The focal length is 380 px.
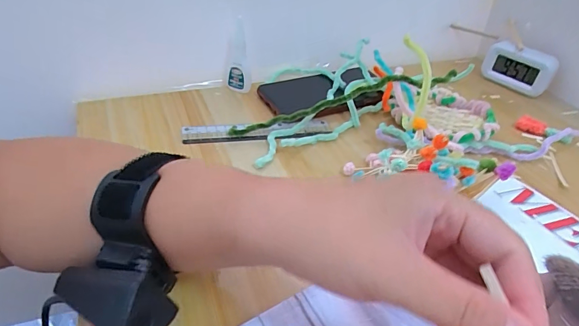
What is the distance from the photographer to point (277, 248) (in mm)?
175

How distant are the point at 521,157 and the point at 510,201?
0.273ft

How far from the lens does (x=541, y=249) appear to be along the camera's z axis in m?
0.312

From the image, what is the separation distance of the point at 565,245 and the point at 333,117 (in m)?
0.250

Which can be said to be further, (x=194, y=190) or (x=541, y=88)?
(x=541, y=88)

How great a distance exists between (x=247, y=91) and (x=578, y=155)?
0.381m

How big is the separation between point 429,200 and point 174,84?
364 mm

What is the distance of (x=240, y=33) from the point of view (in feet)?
1.530

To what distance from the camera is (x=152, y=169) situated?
214mm

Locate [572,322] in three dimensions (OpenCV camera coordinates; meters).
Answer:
(0.192, 0.108, 0.264)

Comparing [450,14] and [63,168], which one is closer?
[63,168]

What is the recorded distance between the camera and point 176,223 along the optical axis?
0.195 m

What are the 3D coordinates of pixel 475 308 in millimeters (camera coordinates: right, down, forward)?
(68, 53, 141)

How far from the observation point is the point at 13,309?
0.590 meters

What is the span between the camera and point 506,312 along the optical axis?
144 millimetres

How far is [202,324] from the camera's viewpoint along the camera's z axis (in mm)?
246

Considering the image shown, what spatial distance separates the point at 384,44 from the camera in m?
0.594

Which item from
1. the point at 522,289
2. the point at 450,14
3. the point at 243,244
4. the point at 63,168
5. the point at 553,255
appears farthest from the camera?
the point at 450,14

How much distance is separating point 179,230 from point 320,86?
1.164 ft

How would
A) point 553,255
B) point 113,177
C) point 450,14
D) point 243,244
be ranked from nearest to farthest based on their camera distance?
1. point 243,244
2. point 113,177
3. point 553,255
4. point 450,14

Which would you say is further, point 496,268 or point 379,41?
point 379,41

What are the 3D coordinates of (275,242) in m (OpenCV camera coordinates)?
(-0.006, 0.036, 0.174)

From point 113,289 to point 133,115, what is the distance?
26.1 centimetres
